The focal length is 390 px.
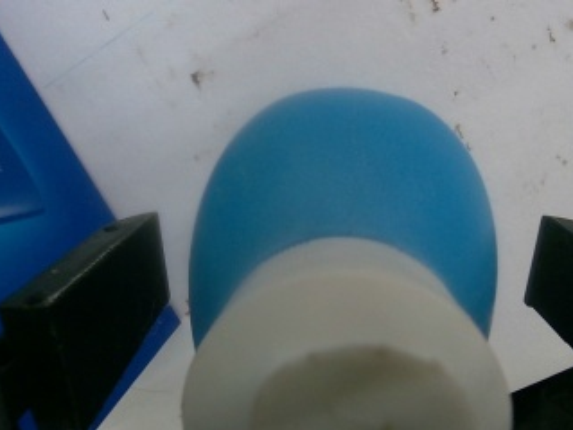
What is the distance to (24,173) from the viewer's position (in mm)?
185

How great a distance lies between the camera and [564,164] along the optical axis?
20.2 centimetres

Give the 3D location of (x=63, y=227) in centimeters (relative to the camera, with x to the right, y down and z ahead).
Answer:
(-10.8, 0.6, 19.3)

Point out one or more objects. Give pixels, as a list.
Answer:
- white cap (340, 342)
- bottle (349, 180)

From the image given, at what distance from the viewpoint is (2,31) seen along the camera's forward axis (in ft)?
0.715

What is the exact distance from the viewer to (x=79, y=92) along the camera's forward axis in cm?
22.1

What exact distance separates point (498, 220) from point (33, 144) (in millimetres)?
248

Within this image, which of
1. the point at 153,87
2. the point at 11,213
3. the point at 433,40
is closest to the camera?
the point at 11,213

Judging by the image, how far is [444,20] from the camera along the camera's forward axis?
19.4 cm

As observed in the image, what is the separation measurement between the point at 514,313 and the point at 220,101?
0.686 ft

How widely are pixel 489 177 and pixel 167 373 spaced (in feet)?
0.754

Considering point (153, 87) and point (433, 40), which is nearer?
point (433, 40)

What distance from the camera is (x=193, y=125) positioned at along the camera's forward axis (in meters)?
0.219

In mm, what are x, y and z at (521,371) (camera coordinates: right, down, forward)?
(143, 95, 228)

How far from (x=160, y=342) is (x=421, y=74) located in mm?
203

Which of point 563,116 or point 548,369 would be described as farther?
point 548,369

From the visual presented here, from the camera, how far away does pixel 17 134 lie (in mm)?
192

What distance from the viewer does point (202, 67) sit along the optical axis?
0.694ft
